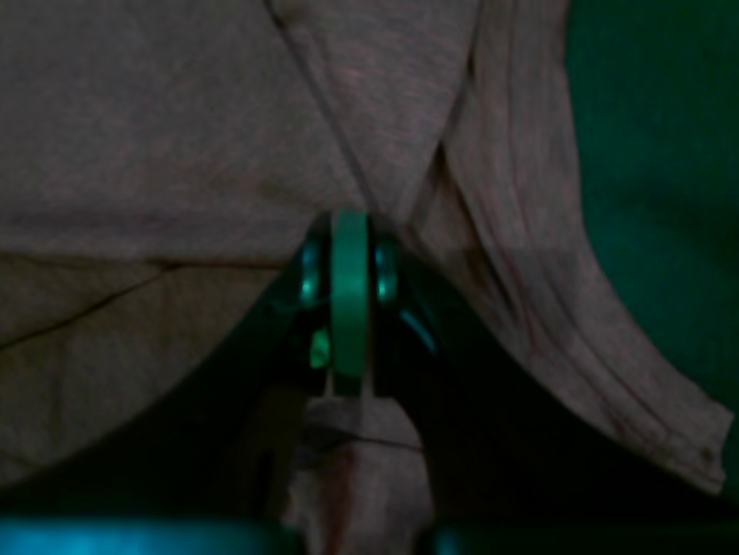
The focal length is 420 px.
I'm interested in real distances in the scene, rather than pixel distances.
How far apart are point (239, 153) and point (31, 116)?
0.078m

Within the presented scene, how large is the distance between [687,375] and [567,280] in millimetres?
52

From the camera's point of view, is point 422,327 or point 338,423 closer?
point 422,327

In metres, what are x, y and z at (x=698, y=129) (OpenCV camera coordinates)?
(0.100, -0.045, 0.130)

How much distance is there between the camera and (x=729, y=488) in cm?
15.1

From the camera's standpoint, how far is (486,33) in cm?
12.9

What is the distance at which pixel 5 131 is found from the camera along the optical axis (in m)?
0.148

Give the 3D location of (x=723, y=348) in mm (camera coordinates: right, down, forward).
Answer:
(117, 23, 141)

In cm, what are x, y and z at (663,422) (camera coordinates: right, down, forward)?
(10.1, 5.0, 14.7)

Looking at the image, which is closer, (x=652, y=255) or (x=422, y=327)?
(x=422, y=327)

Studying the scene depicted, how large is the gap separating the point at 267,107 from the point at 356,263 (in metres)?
0.078

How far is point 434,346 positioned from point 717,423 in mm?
135

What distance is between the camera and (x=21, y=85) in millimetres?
144

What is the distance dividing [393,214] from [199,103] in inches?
2.95

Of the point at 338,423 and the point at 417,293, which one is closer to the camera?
the point at 417,293

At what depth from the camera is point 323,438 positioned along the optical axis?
0.520 ft

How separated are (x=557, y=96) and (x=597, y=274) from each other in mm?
58

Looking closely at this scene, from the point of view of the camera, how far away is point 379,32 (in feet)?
0.433

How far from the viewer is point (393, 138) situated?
0.137m

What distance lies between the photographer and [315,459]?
15.9 cm

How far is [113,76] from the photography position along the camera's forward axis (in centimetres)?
14.1
